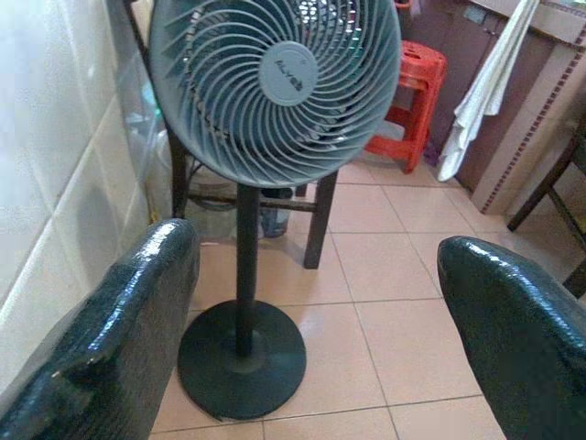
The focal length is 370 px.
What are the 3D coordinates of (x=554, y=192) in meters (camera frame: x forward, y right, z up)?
(1.198, 0.827, 0.081)

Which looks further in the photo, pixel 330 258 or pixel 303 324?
pixel 330 258

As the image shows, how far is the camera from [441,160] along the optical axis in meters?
1.531

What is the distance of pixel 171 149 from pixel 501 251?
33.40 inches

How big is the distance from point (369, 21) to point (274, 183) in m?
0.193

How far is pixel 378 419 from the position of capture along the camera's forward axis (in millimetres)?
811

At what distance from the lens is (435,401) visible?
856mm

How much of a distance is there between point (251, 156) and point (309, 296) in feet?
2.191

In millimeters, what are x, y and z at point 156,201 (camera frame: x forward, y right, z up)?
(1011, -382, 46)

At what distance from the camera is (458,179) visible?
157.4cm

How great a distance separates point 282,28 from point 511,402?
0.358 meters

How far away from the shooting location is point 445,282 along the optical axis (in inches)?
3.89

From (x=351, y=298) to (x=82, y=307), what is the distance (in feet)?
3.279

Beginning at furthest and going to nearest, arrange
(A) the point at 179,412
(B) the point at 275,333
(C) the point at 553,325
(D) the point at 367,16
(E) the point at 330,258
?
(E) the point at 330,258, (B) the point at 275,333, (A) the point at 179,412, (D) the point at 367,16, (C) the point at 553,325

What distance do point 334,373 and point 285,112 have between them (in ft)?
2.219

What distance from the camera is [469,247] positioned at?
0.089 m

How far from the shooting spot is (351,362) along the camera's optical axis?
2.922 feet

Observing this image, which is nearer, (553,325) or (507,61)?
(553,325)

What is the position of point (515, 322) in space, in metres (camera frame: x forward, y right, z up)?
(0.069, 0.041, -0.019)

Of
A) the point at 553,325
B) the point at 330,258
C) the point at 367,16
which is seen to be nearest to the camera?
the point at 553,325

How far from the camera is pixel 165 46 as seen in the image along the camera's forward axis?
328 mm

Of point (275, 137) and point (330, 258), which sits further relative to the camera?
point (330, 258)

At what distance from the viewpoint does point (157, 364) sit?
0.074 m
